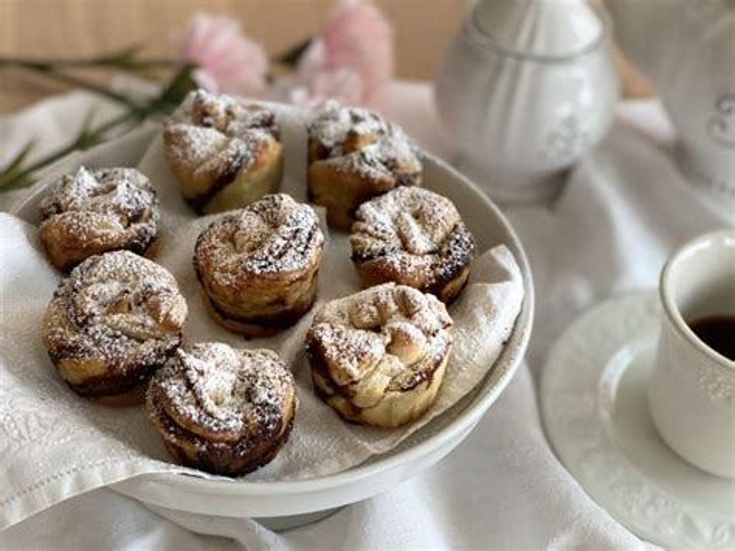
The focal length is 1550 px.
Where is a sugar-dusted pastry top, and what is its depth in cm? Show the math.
Pixel: (380, 340)
Edge pixels: (312, 357), (452, 323)
Size in the image = √((452 − 312)² + (357 − 323)²) = 144 px
Physical size ≈ 6.4 cm
Distance = focal length × physical size / size in the image = 1550 × 6.4 / 144 = 68.9 cm
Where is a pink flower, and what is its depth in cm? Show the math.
Pixel: (224, 56)
Edge pixels: (189, 25), (262, 89)
Size in the image = √((262 − 189)² + (89 − 25)²) = 97 px
Physical size ≈ 6.2 cm
Distance = focal length × physical size / size in the image = 1550 × 6.2 / 97 = 99.1 cm
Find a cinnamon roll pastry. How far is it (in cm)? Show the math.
Pixel: (113, 326)
Edge pixels: (81, 395), (146, 259)
Size in the image = √((146 − 81)² + (395 − 259)²) = 151 px
Physical size ≈ 6.7 cm
Distance = focal length × physical size / size in the image = 1550 × 6.7 / 151 = 68.8 cm
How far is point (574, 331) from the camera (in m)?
0.869
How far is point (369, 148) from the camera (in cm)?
78.8
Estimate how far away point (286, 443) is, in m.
0.694
